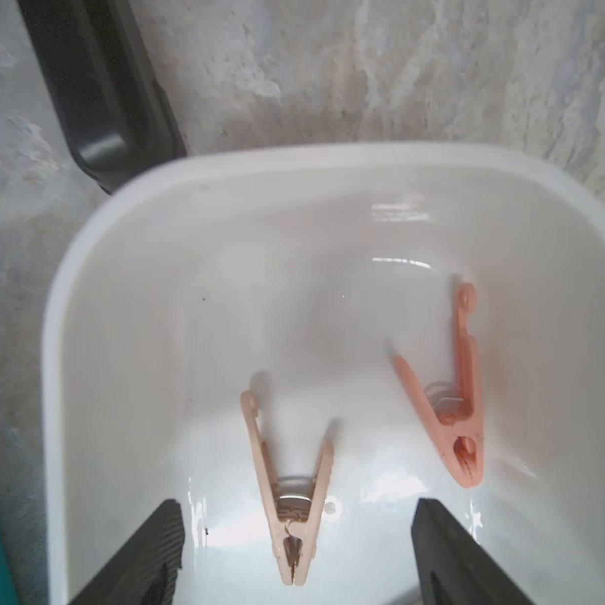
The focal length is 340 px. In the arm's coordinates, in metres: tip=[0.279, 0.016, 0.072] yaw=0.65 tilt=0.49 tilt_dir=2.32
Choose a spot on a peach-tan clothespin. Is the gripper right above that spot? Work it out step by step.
Peach-tan clothespin: pixel (293, 528)
Where the gripper would land: (306, 442)
Offset right in the image: about -0.005 m
Offset up in the image: about -0.035 m
Image right, in the arm's axes = (cos(yaw), sin(yaw)) = (cos(0.65), sin(0.65)) = (0.796, 0.605)
Image up, in the arm's axes = (-sin(yaw), cos(yaw)) = (-0.605, 0.796)
Move = offset right * image right + offset up * image up = -0.005 * (0.796, 0.605) + (-0.035) * (-0.605, 0.796) = (0.017, -0.031) m
Goal = tip + move = (0.279, 0.016) + (0.017, -0.031) = (0.296, -0.015) m
Distance to move = sqrt(0.017^2 + (-0.031)^2) = 0.035 m
Lined up (within 0.02 m)? 0.035 >= 0.02, so no
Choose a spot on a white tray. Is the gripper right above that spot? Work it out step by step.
White tray: pixel (53, 366)
Where the gripper would land: (306, 442)
Offset right in the image: about -0.067 m
Offset up in the image: about 0.038 m
Image right, in the arm's axes = (cos(yaw), sin(yaw)) = (cos(0.65), sin(0.65)) = (0.796, 0.605)
Image up, in the arm's axes = (-sin(yaw), cos(yaw)) = (-0.605, 0.796)
Move = offset right * image right + offset up * image up = -0.067 * (0.796, 0.605) + 0.038 * (-0.605, 0.796) = (-0.076, -0.010) m
Goal = tip + move = (0.279, 0.016) + (-0.076, -0.010) = (0.203, 0.006) m
Distance to move = sqrt((-0.076)^2 + (-0.010)^2) = 0.077 m
Lined up (within 0.02 m)? 0.077 >= 0.02, so no
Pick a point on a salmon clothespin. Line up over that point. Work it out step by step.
Salmon clothespin: pixel (457, 414)
Where the gripper would land: (306, 442)
Offset right in the image: about 0.066 m
Offset up in the image: about 0.014 m
Image right, in the arm's axes = (cos(yaw), sin(yaw)) = (cos(0.65), sin(0.65)) = (0.796, 0.605)
Image up, in the arm's axes = (-sin(yaw), cos(yaw)) = (-0.605, 0.796)
Move = offset right * image right + offset up * image up = 0.066 * (0.796, 0.605) + 0.014 * (-0.605, 0.796) = (0.044, 0.051) m
Goal = tip + move = (0.279, 0.016) + (0.044, 0.051) = (0.323, 0.067) m
Distance to move = sqrt(0.044^2 + 0.051^2) = 0.067 m
Lined up before moving (within 0.02 m)? 0.067 >= 0.02, so no
